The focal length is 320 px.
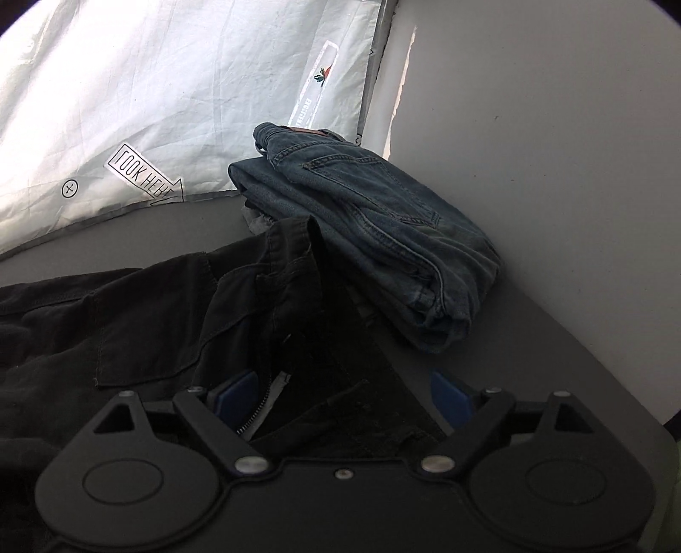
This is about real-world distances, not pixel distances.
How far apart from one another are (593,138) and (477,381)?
32.6 centimetres

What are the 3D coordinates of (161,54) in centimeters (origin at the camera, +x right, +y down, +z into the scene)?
(-22.2, -29.2, 25.1)

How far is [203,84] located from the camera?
31.9 centimetres

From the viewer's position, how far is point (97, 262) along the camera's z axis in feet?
0.963

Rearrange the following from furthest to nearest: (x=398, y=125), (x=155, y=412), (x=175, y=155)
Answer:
(x=398, y=125) > (x=175, y=155) > (x=155, y=412)

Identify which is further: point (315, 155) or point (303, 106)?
point (303, 106)

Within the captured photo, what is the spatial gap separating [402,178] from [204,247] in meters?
0.276

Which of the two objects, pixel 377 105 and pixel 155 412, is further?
pixel 377 105

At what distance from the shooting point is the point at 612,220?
0.280 metres

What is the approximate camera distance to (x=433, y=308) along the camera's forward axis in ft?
0.813

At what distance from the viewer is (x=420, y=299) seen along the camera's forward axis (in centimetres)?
26.0

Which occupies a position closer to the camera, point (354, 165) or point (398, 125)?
point (354, 165)

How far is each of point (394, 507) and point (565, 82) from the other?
457 mm

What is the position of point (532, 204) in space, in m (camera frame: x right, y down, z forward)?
(0.252, -0.123, 0.363)

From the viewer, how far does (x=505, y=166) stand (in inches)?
14.76

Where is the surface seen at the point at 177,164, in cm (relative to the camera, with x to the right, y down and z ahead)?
(-24.4, -19.1, 38.7)

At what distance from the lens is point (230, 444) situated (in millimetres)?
64

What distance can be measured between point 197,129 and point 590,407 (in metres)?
0.622

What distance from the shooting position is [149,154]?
349 mm

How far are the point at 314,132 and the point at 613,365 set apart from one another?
0.532 metres

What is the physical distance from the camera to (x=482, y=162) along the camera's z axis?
15.81 inches

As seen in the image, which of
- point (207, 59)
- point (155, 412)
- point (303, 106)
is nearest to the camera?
point (155, 412)

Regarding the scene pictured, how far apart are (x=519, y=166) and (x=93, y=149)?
1.862 ft
